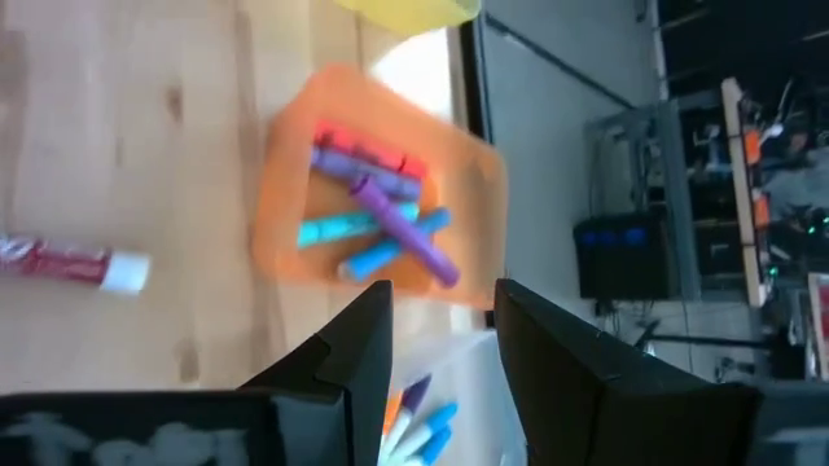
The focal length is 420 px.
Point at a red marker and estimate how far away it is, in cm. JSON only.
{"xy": [110, 269], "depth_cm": 19.0}
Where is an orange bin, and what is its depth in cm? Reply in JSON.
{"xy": [343, 97], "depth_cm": 26.3}
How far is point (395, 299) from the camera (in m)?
0.346
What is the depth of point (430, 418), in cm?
34.2
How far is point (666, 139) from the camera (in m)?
2.383
